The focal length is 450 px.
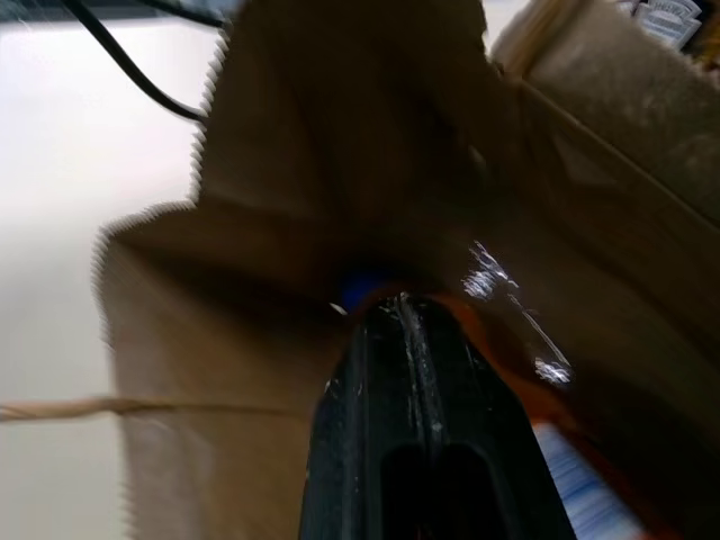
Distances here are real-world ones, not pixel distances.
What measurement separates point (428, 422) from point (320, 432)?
1.7 cm

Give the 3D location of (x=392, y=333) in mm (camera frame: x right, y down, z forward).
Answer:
(7, 11, 74)

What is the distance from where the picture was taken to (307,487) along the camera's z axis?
63mm

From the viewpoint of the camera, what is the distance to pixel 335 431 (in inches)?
2.47

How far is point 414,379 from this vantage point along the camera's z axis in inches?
2.56

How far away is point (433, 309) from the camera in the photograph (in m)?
0.081

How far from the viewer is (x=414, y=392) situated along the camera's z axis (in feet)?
0.208

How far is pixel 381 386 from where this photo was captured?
0.209 ft

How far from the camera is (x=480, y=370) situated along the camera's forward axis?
0.068 metres

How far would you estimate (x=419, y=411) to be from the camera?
61 millimetres

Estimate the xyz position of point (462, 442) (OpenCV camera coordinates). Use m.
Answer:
(0.014, 0.022, 0.057)

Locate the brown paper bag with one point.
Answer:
[282,181]
